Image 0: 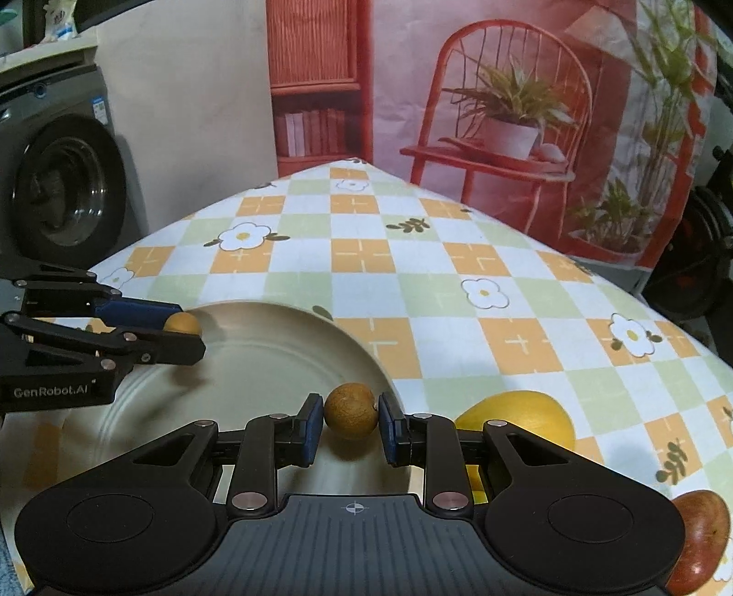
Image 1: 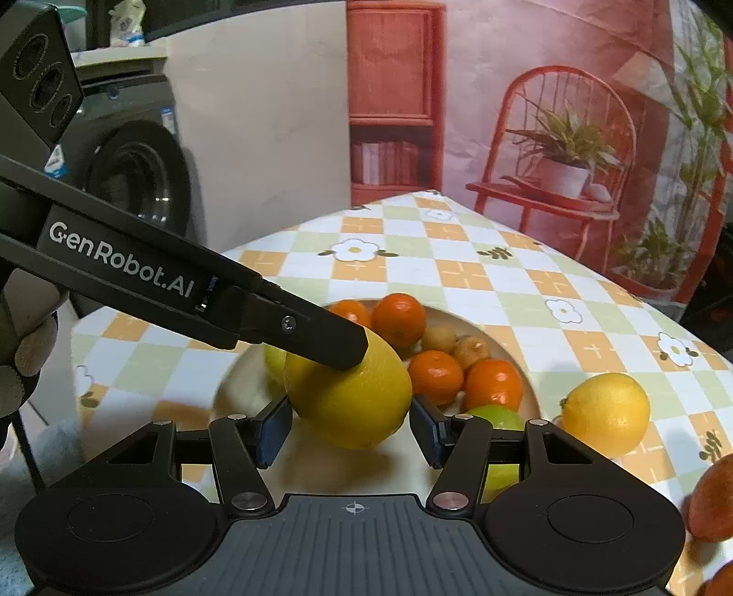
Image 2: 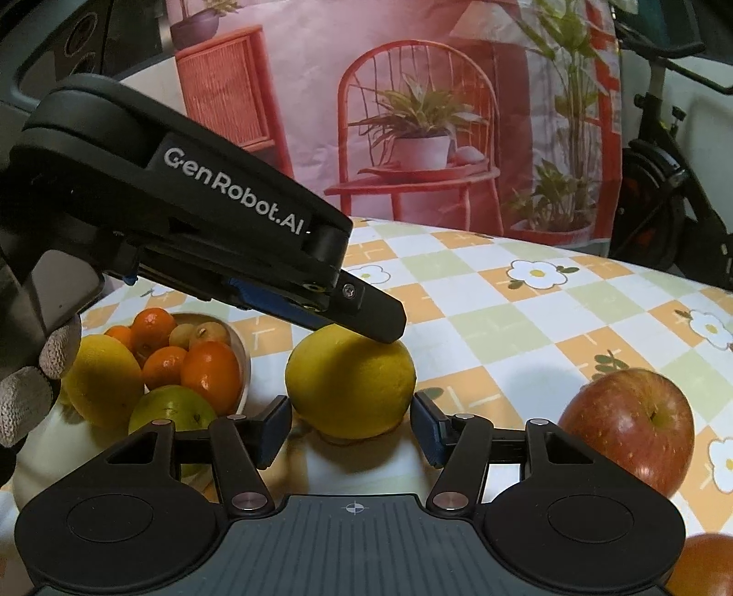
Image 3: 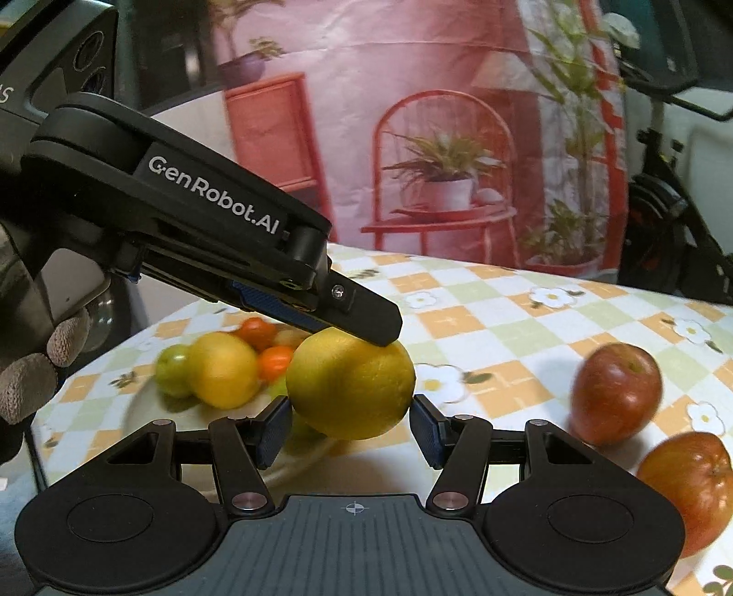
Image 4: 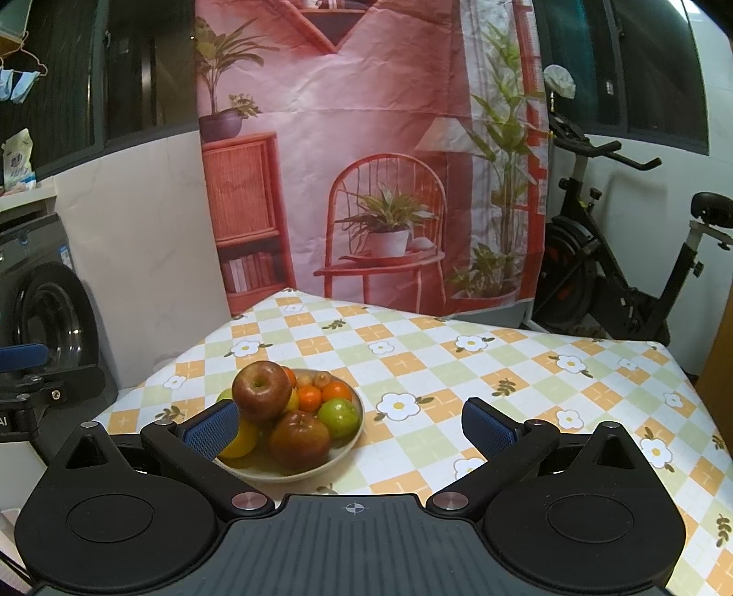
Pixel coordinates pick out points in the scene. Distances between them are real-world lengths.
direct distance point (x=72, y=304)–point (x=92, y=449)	1269mm
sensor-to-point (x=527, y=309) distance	1370mm
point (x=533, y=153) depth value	1059mm
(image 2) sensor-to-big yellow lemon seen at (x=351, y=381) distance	121mm
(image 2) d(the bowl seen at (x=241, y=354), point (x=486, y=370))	143mm
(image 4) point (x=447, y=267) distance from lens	1164mm
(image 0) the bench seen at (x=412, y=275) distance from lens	288mm
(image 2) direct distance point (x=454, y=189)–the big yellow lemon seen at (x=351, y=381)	795mm
